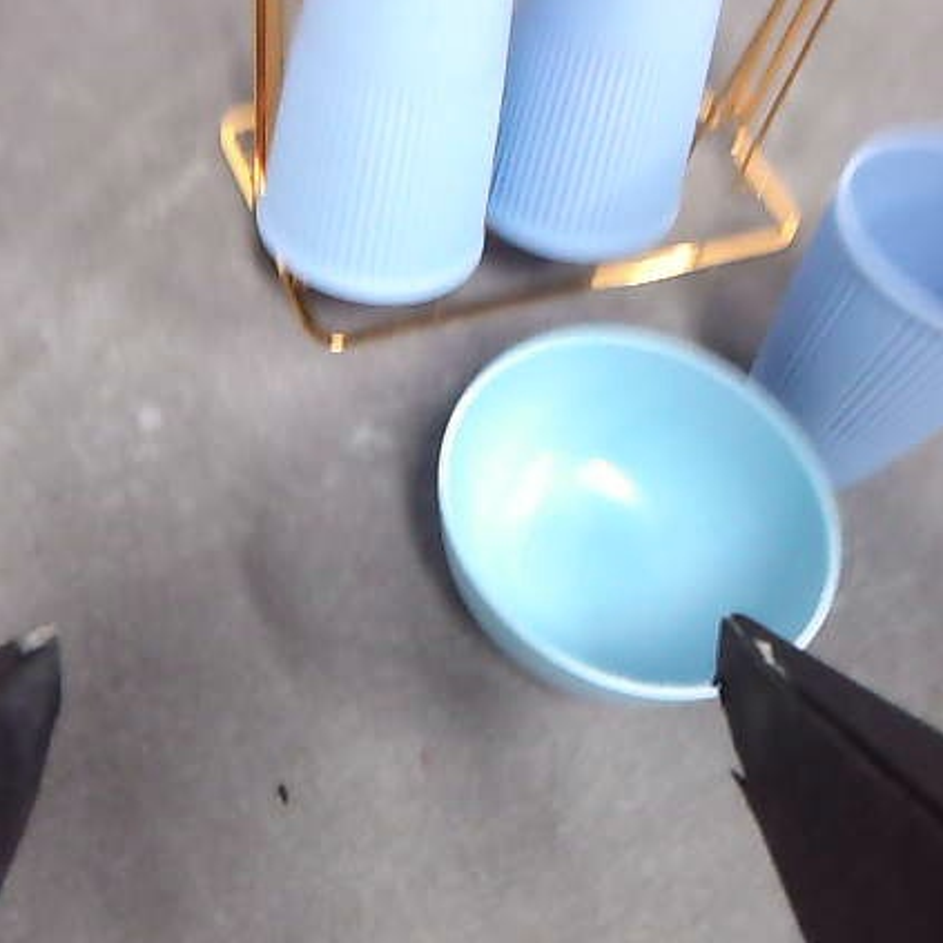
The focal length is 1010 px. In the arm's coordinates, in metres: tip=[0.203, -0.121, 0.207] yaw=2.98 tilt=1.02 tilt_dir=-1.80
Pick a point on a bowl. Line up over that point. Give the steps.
Bowl: pixel (632, 509)
Where the gripper would land: below the picture
Gap right in the picture ≈ 0.100 m
Gap up in the picture ≈ 0.132 m
Picture right, in the arm's axes = (cos(yaw), sin(yaw)) = (cos(2.98), sin(2.98)) = (-0.987, 0.161)
Picture up, in the arm's axes = (-sin(yaw), cos(yaw)) = (-0.161, -0.987)
Move = gap right × picture right + gap up × picture up = 0.100 × (-0.987, 0.161) + 0.132 × (-0.161, -0.987) = (-0.120, -0.114) m
Target = tip + move = (0.203, -0.121) + (-0.120, -0.114) = (0.083, -0.235) m
Distance to move = √((-0.120)² + (-0.114)²) = 0.166 m
Lined up already (within 0.02 m)? 0.166 ≥ 0.02, so no
